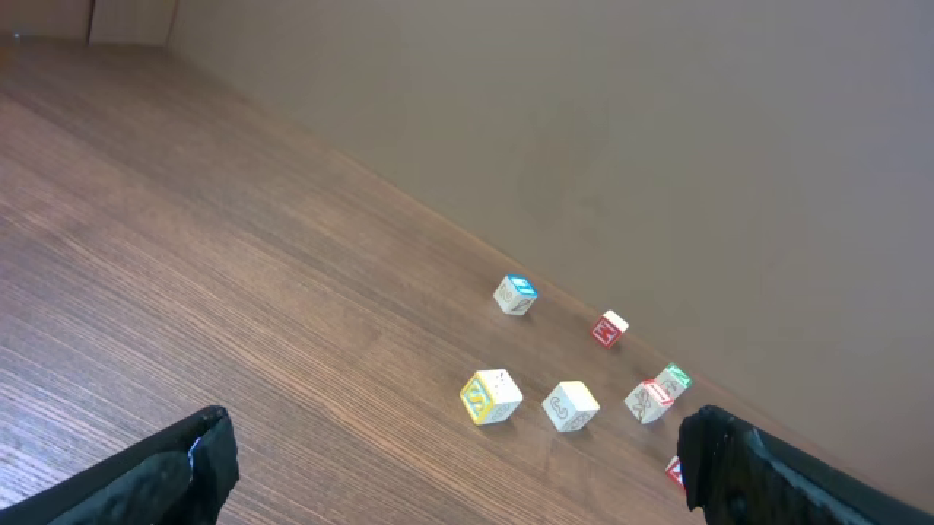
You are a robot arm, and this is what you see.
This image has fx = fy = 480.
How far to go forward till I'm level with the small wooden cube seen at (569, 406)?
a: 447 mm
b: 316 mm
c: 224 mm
c: 224 mm
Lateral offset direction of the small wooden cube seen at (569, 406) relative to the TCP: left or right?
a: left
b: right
b: right
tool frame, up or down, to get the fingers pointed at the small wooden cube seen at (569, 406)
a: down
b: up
a: down
